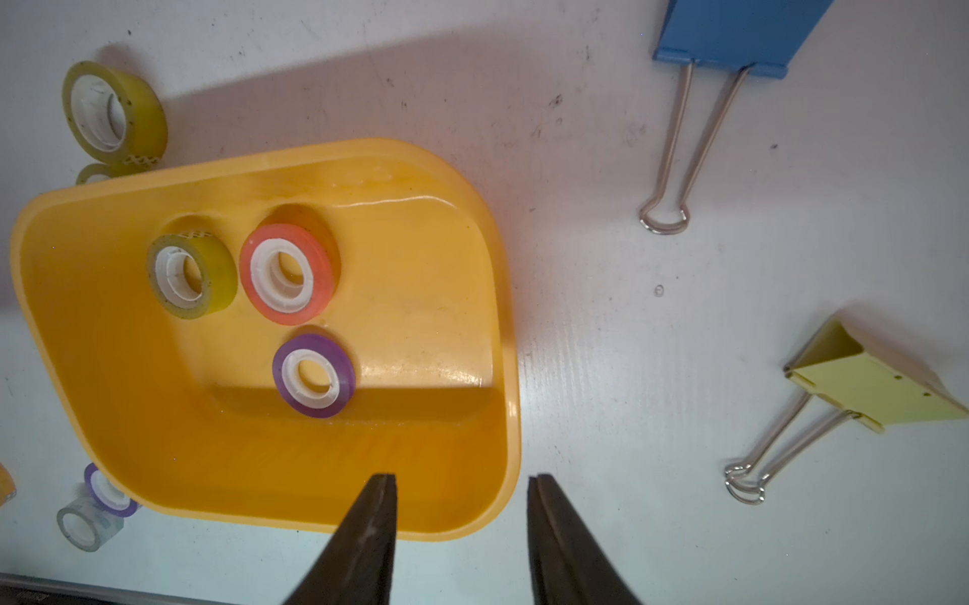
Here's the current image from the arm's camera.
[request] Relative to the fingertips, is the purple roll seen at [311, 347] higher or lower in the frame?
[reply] higher
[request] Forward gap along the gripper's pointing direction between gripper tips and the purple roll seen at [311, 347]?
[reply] about 11.5cm
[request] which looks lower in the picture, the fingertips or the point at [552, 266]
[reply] the fingertips
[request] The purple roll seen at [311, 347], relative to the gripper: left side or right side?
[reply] left
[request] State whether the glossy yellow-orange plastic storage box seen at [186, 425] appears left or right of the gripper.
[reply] left
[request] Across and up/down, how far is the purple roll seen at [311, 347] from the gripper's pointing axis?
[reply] left: 10.2cm, down: 3.1cm
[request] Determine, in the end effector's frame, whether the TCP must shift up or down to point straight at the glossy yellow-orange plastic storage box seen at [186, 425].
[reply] down
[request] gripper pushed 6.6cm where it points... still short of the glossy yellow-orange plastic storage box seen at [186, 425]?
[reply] yes
